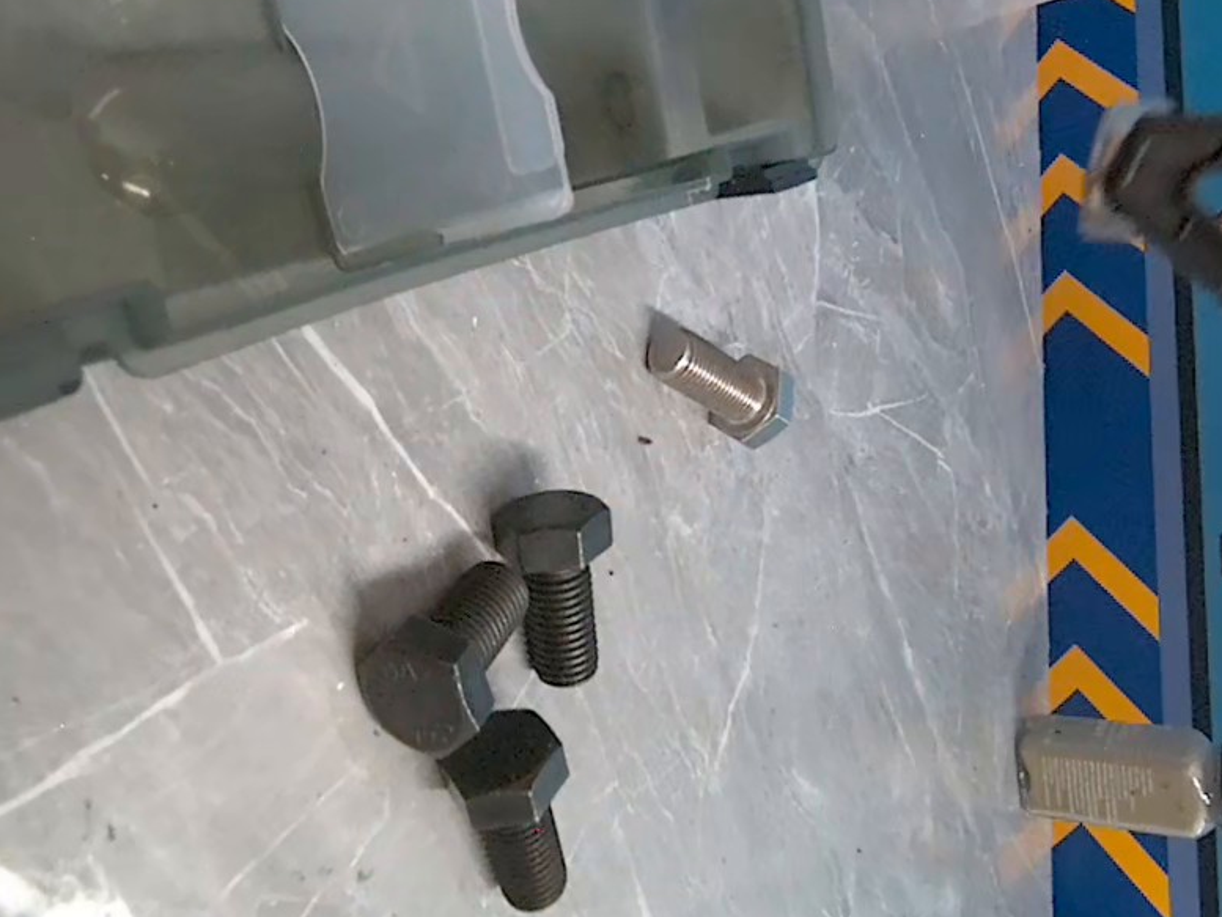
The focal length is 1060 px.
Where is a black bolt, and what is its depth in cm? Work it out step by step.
Pixel: (548, 532)
Edges: (552, 491), (552, 684)
Apparent size = 684 - 491 = 193 px
True size: about 4.3 cm
Distance = focal length * true size / apparent size = 1060 * 4.3 / 193 = 23.6 cm
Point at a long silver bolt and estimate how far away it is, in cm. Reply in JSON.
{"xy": [736, 387], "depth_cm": 31.0}
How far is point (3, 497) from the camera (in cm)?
15.9
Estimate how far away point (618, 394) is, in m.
0.290
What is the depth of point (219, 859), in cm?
18.6
